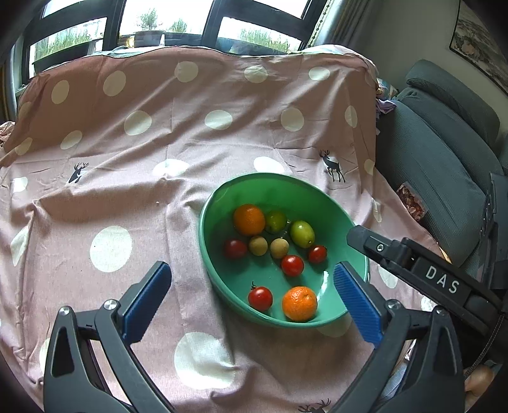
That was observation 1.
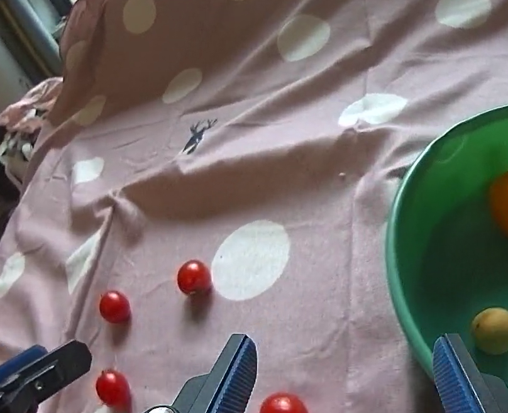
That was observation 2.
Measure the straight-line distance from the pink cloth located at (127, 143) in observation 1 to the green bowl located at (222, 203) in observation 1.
About 27.9 cm, straight-line.
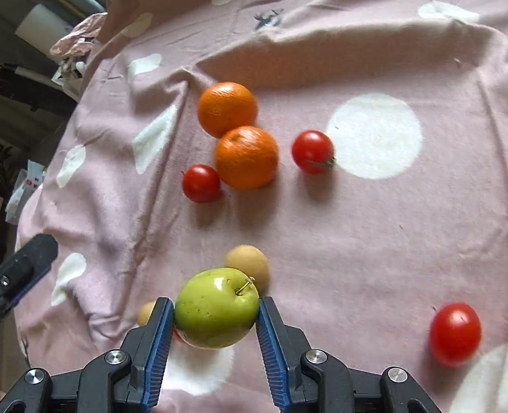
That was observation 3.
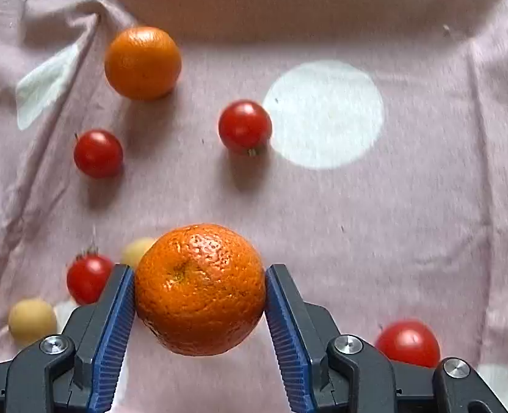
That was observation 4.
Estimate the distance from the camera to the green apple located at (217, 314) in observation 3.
About 10.6 cm from the camera.
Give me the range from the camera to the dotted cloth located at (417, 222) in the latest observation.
Maybe 16.9 cm.
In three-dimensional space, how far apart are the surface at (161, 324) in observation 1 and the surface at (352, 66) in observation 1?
I'd say 76.9 cm.
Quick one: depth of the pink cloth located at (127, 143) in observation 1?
Somewhere near 33.4 cm.
